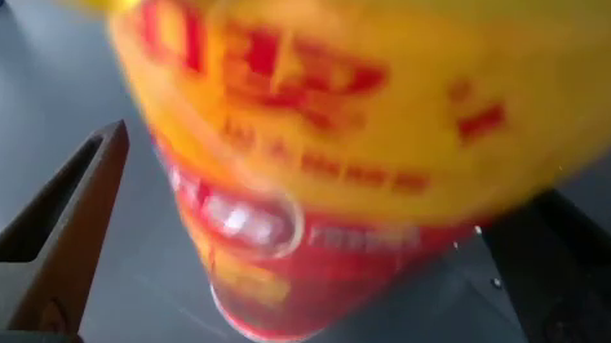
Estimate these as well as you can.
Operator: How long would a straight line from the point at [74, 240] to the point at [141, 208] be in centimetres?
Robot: 16.4
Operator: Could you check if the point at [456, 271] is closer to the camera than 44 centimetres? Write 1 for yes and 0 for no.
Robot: 1
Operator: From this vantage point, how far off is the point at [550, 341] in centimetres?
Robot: 8.8
